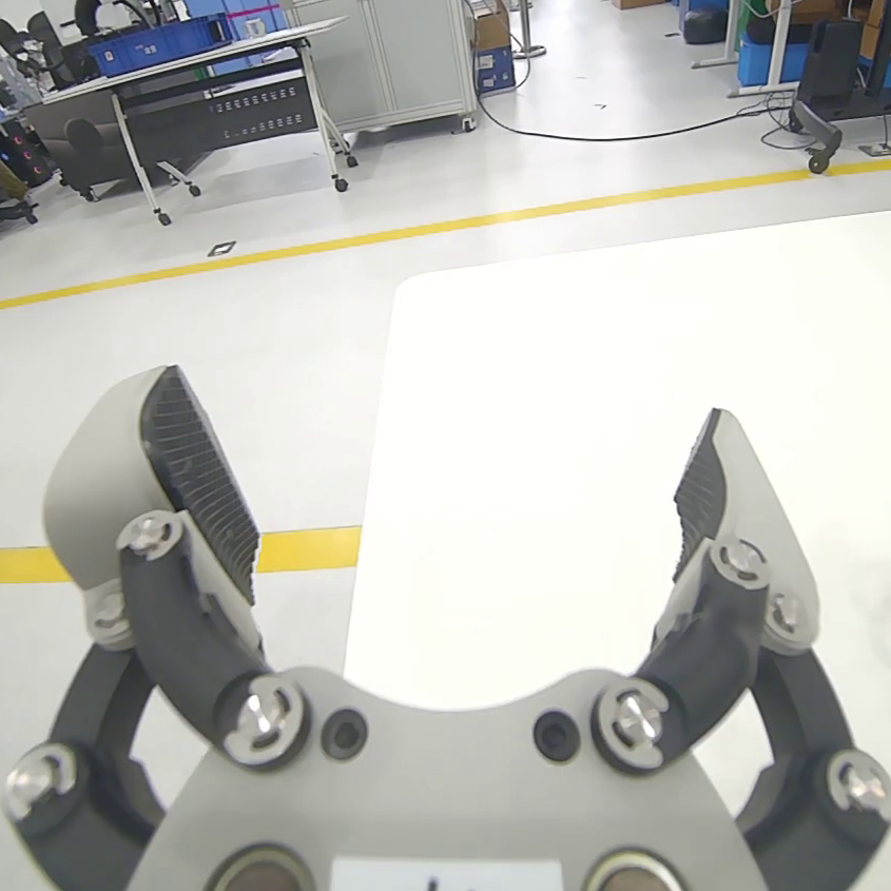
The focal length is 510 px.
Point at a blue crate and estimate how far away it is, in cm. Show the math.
Position in the image: (141, 49)
Opposite edges: (96, 60), (229, 24)
Size in the image = √((229 - 96)² + (60 - 24)²) = 138 px
Physical size ≈ 63.2 cm
Distance from the camera = focal length · physical size / size in the image = 510 · 63.2 / 138 = 233.6 cm
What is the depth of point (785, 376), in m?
0.359
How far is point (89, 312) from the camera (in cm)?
207.1
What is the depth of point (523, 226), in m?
1.991
